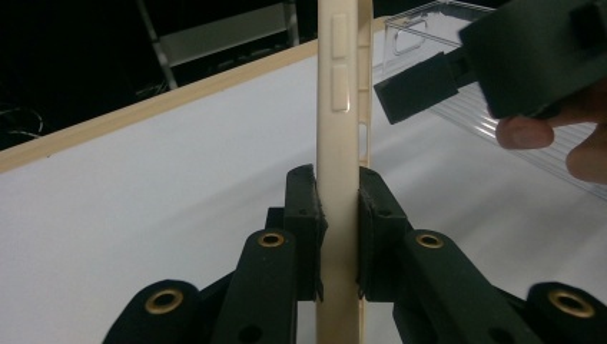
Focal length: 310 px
### What's the distance to the point at (294,235) from the camera position?
A: 3 cm B: 7 cm C: 16 cm
B: 7 cm

### the depth at the point at (96,165)?
A: 57 cm B: 32 cm C: 17 cm
B: 32 cm

### Is the point at (128,99) at a shallower depth than the point at (171,151)?
A: No B: Yes
A: No

### how far is the point at (171,151) from the point at (128,99) in real life
A: 126 cm B: 70 cm
A: 126 cm

### distance from camera to the point at (278,254)?
A: 12 cm B: 4 cm C: 7 cm D: 2 cm
C: 7 cm

### Distance of the point at (341,231) from the lens?
A: 32 cm B: 17 cm C: 9 cm
C: 9 cm

### What distance is the point at (457,221) from the camera at?
A: 39 cm B: 22 cm C: 68 cm
B: 22 cm

